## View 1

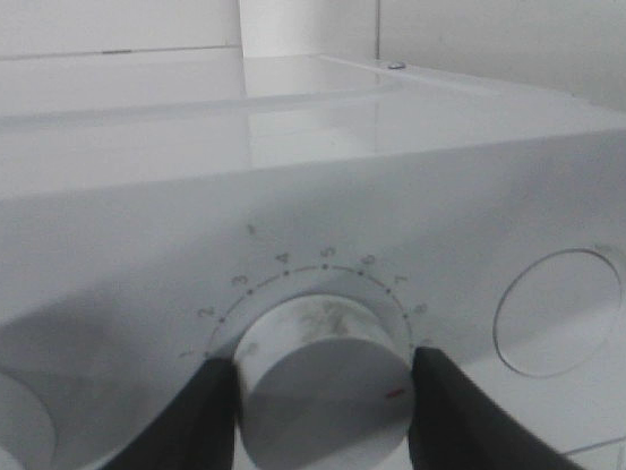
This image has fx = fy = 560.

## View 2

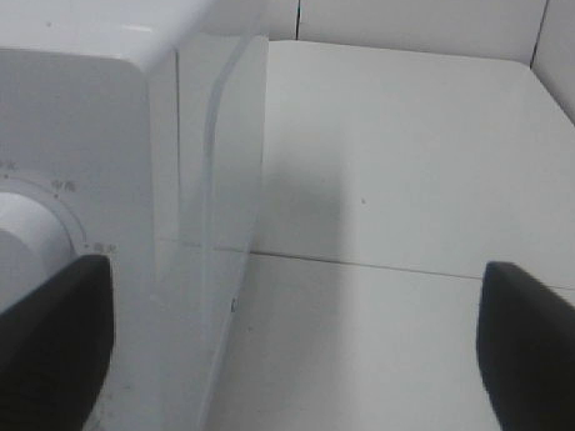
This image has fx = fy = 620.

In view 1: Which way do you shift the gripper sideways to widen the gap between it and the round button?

Left.

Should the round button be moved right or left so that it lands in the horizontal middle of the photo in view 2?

Right.

